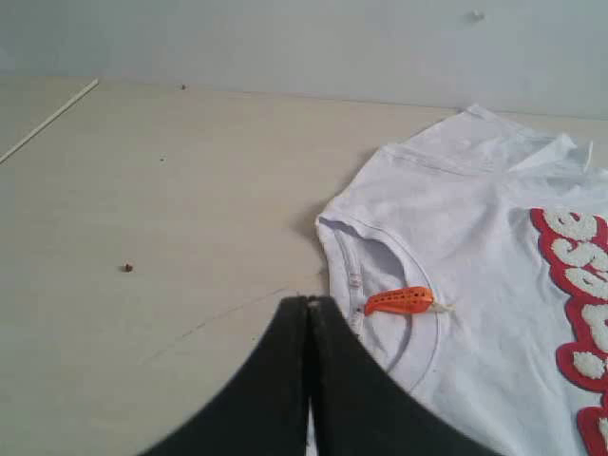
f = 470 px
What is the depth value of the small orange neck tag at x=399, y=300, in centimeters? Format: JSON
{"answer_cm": 33.6}
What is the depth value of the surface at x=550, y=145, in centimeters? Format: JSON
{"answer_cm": 57.4}
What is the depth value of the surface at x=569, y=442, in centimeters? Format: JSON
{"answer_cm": 27.3}
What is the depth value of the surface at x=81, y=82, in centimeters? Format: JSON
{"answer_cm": 68.6}
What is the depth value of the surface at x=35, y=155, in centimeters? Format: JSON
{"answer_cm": 51.6}
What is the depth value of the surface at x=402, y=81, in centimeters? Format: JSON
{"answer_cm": 65.2}
